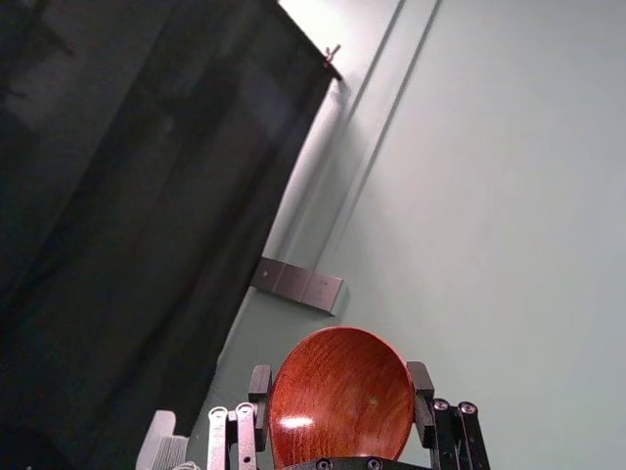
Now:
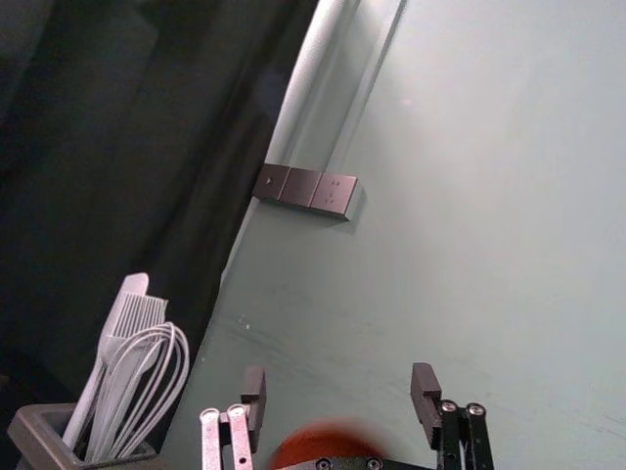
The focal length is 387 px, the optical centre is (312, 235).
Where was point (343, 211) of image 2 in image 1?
[329, 309]
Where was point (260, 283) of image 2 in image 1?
[253, 367]
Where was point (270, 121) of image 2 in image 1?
[269, 220]
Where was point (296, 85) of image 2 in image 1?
[293, 188]
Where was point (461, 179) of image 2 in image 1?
[430, 288]
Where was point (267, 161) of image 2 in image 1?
[264, 255]
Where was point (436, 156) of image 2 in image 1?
[410, 265]
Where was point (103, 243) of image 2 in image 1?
[116, 330]
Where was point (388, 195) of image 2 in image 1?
[369, 296]
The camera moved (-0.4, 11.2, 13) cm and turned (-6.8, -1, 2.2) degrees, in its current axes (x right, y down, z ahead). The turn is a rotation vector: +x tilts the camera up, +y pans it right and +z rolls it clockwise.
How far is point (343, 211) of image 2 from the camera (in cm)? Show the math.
In image 1: (329, 309)
Lens distortion: small
Without the rotation = (329, 309) rotated by (6.8, 1, -2.2) degrees = (337, 261)
Parallax in y = 261 − 211 = 50 px
Pixels from centre = 261 − 235 = 26 px
Depth = (focal length × move down − pixels from centre × move ahead) / parallax = (387 × 11.2 − 26 × 13) / 50 = (4334.4 − 338) / 50 = 3996.4 / 50 = 79.9 cm
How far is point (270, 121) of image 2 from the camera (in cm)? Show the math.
In image 1: (269, 220)
Lens distortion: small
Without the rotation = (269, 220) rotated by (6.8, 1, -2.2) degrees = (274, 175)
Parallax in y = 175 − 121 = 54 px
Pixels from centre = 175 − 235 = -60 px
Depth = (focal length × move down − pixels from centre × move ahead) / parallax = (387 × 11.2 − (-60) × 13) / 54 = (4334.4 − (-780)) / 54 = 5114.4 / 54 = 94.7 cm
